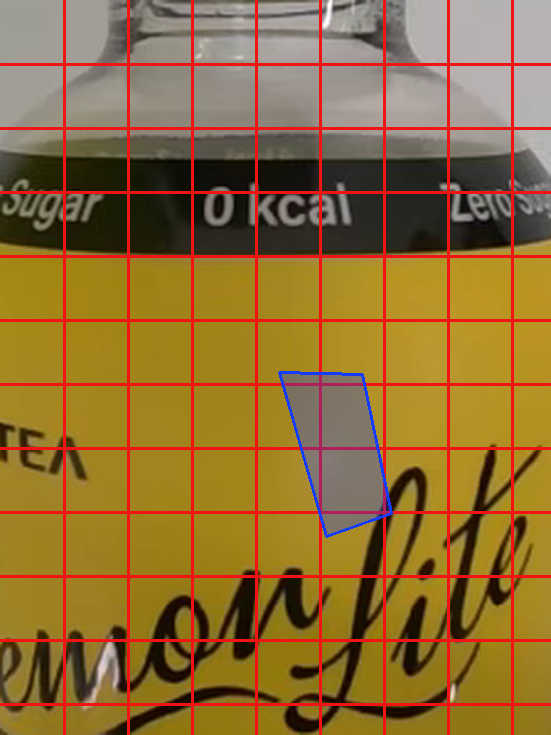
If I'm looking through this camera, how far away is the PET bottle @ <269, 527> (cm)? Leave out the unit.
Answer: 7.3
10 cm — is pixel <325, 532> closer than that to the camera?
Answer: Yes
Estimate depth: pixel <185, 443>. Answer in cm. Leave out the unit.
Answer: 7.2
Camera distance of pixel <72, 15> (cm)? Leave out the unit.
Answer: 15.6
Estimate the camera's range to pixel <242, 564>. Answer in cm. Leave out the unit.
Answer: 7.4
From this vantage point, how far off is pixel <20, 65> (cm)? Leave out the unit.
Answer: 15.7
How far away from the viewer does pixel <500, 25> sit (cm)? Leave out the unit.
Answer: 15.7
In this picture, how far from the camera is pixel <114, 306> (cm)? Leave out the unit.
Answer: 7.2
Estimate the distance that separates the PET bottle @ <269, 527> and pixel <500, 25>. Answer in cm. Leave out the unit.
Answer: 11.4
